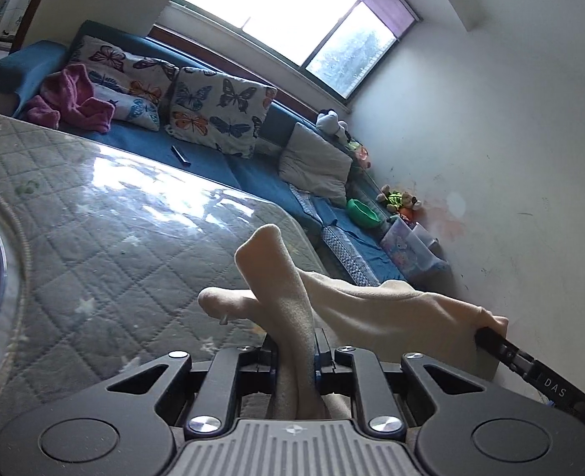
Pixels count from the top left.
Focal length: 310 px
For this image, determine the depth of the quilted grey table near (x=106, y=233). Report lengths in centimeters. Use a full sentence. The depth of the quilted grey table near (x=106, y=233) is 30.8 cm.
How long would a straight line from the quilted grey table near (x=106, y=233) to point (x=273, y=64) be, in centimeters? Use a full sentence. As the crow flies, the quilted grey table near (x=106, y=233) to point (x=273, y=64) is 255.9 cm.
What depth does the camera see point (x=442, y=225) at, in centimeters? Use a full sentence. Measured from the camera, point (x=442, y=225) is 203.1 cm away.
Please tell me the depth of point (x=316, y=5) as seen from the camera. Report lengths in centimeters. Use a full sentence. Point (x=316, y=5) is at a depth of 218.6 cm.
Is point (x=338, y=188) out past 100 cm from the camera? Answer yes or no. Yes.
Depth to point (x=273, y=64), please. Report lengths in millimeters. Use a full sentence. Point (x=273, y=64) has a depth from the camera of 2382 mm.
